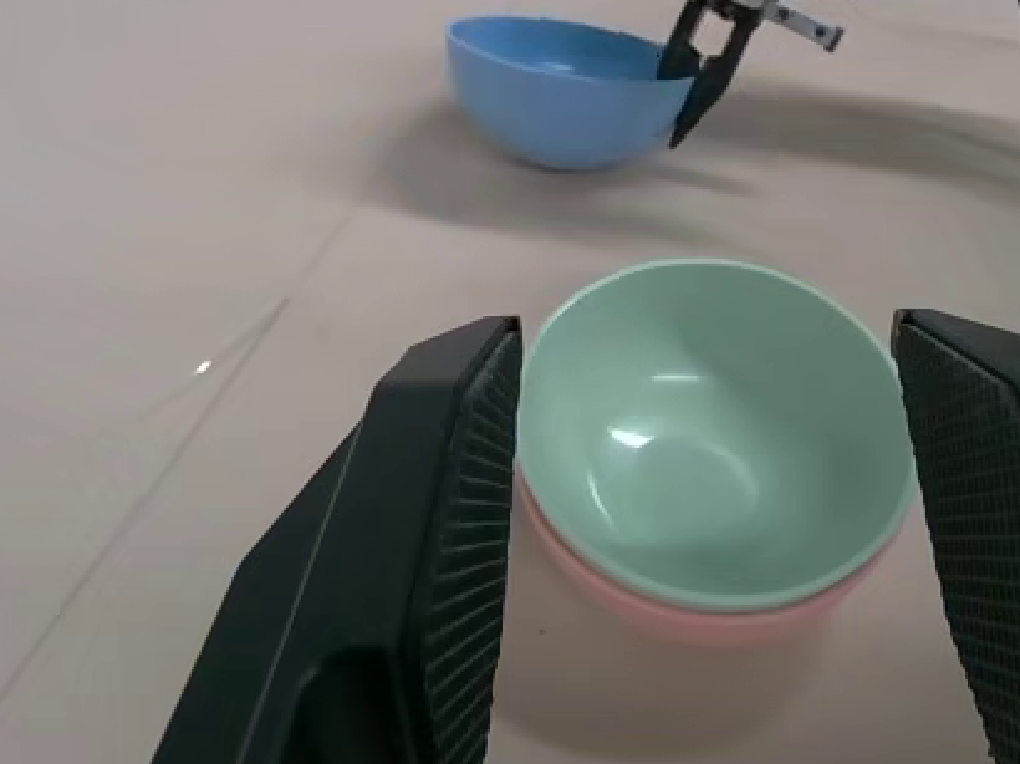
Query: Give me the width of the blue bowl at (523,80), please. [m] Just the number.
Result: 0.11
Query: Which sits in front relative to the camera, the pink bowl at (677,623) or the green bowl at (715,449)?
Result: pink bowl
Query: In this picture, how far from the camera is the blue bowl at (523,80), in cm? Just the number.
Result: 46
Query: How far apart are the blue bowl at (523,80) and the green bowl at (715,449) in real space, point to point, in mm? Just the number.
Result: 197
